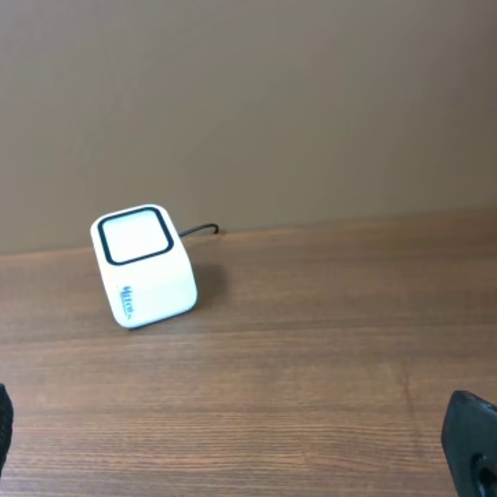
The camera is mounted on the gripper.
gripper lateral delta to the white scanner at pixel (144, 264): 8.7cm to the left
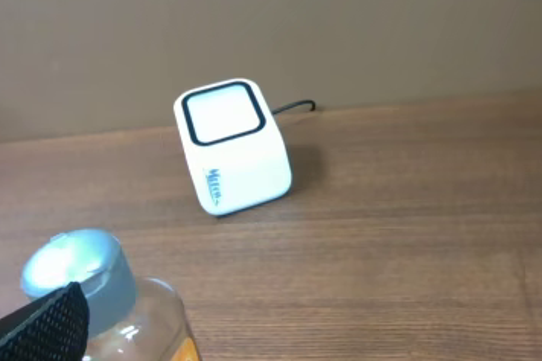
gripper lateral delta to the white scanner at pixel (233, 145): 8.6cm to the left
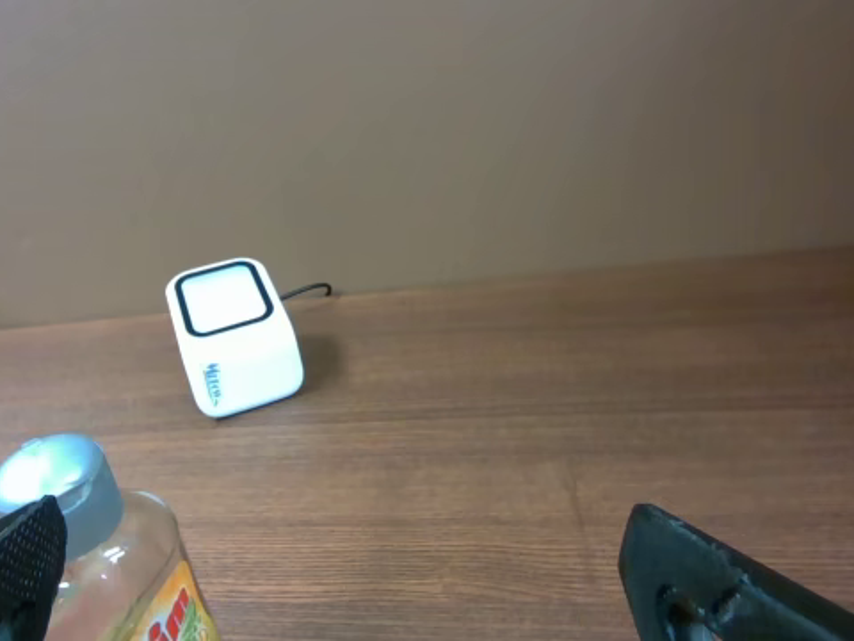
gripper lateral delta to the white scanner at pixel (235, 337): 8.6cm to the left
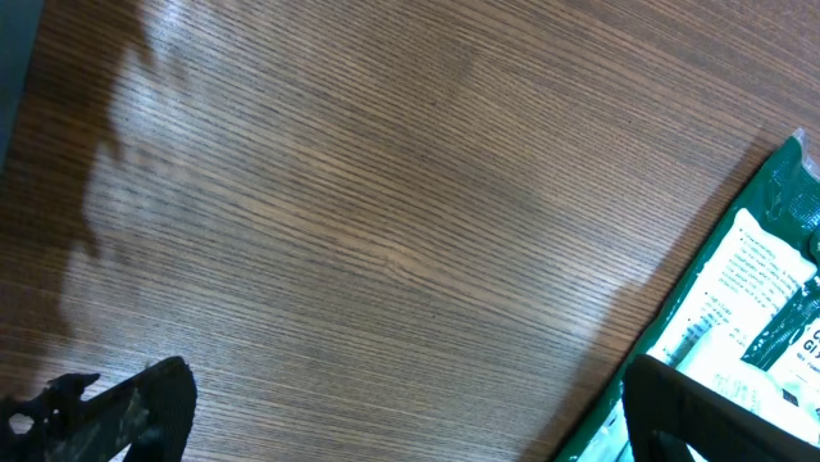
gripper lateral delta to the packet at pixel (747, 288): 16.4cm to the right
